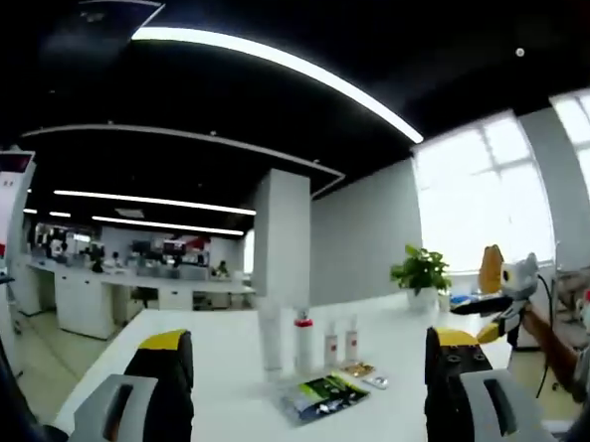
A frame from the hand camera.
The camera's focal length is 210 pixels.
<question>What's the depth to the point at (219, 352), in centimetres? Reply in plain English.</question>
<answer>The distance between the lens and the point at (219, 352) is 48 cm.</answer>
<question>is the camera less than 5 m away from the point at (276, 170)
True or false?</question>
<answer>true</answer>
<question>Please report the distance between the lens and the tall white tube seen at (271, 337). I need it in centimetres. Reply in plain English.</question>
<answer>From the lens, the tall white tube seen at (271, 337) is about 37 cm away.</answer>
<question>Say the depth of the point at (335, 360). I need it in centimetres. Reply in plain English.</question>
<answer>The range from the camera to the point at (335, 360) is 41 cm.</answer>
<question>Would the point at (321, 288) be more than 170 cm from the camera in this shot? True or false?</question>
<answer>true</answer>
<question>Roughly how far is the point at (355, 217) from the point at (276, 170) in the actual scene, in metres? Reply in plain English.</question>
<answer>The distance separating the point at (355, 217) and the point at (276, 170) is roughly 1.58 m.</answer>
